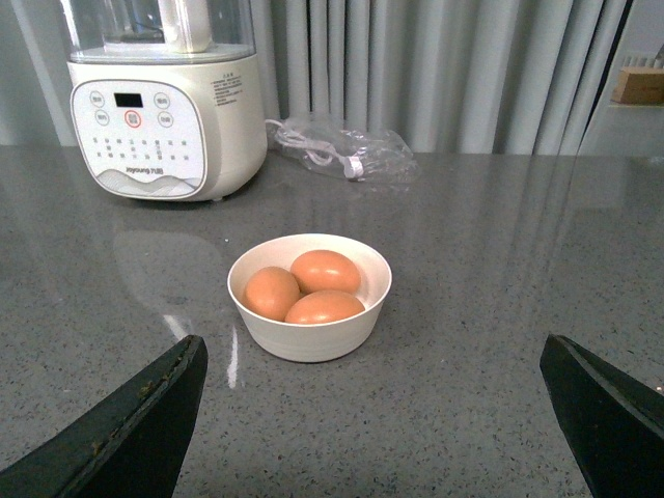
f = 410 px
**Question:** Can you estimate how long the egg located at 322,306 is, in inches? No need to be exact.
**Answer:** 2 inches

